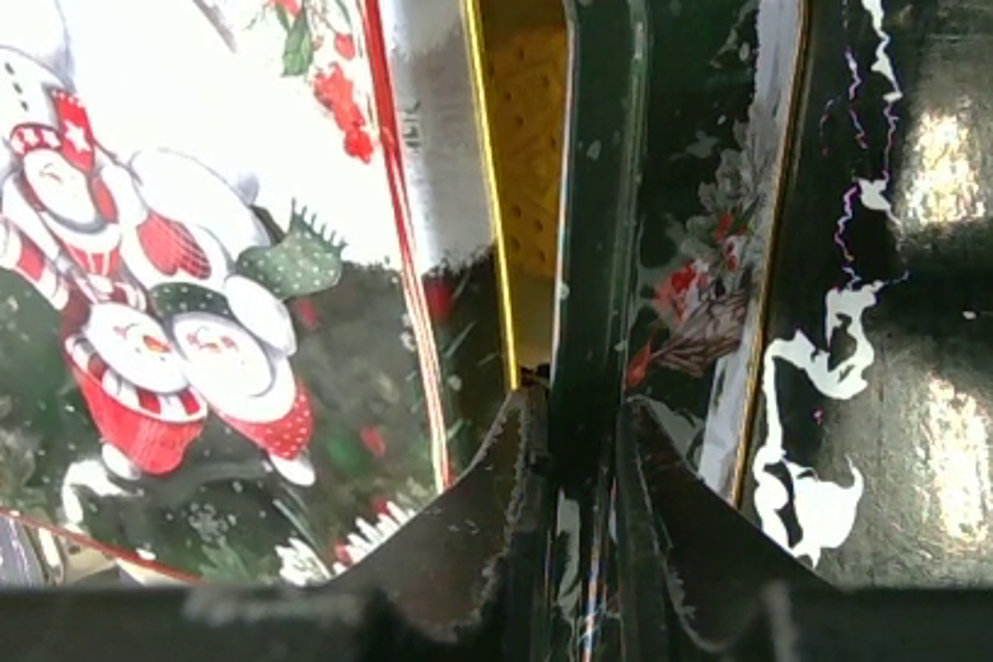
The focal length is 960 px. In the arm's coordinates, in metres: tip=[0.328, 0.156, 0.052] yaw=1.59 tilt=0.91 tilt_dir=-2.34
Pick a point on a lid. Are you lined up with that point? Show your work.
Lid: at (176, 220)
Spot straight below the gripper: (740, 350)
Error right in the picture ≈ -0.066 m
Error up in the picture ≈ 0.027 m
Picture right, in the arm's axes = (cos(yaw), sin(yaw)) = (cos(1.59), sin(1.59)) = (-0.019, 1.000)
Picture up, in the arm's axes = (-sin(yaw), cos(yaw)) = (-1.000, -0.019)
Move = error right × picture right + error up × picture up = -0.066 × (-0.019, 1.000) + 0.027 × (-1.000, -0.019) = (-0.026, -0.067) m
Goal = tip + move = (0.328, 0.156) + (-0.026, -0.067) = (0.302, 0.089) m
Length of the move = √((-0.026)² + (-0.067)²) = 0.072 m
Lined up (within 0.02 m)? 0.072 ≥ 0.02, so no
